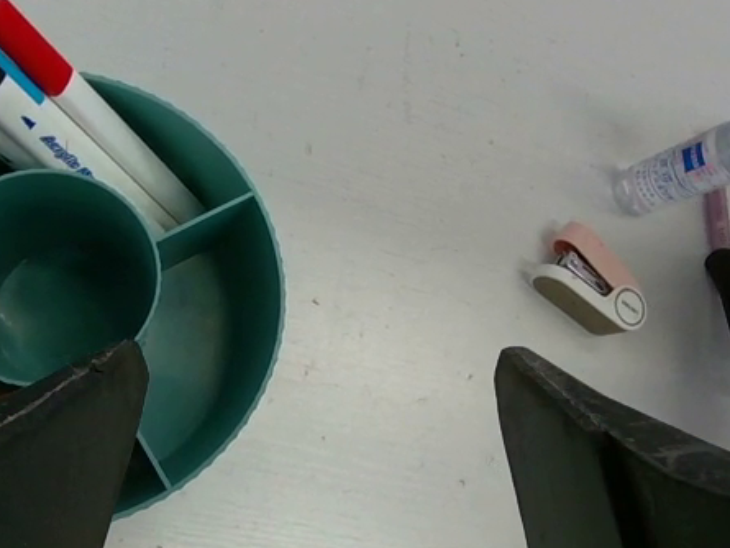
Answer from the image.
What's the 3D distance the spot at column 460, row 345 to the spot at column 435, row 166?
It comes to 10.1 cm.
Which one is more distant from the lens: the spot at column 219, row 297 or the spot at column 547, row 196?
Probably the spot at column 547, row 196.
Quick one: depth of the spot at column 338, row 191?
The camera is 34.4 cm from the spot at column 338, row 191.
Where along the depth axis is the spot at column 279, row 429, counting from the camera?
About 30.9 cm.
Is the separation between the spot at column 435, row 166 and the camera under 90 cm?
yes
